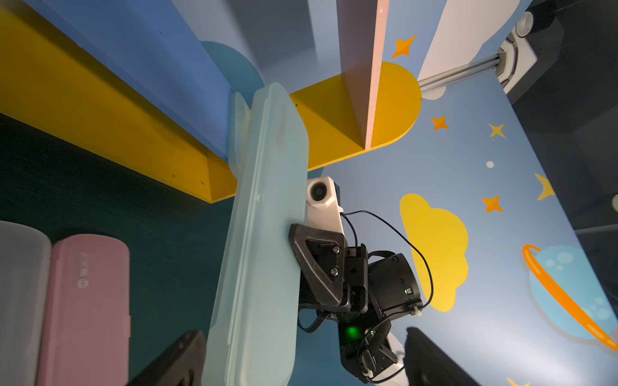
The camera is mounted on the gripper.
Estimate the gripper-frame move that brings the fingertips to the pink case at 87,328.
241 mm to the left, 128 mm down, 95 mm forward.

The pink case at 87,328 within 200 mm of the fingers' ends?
No.

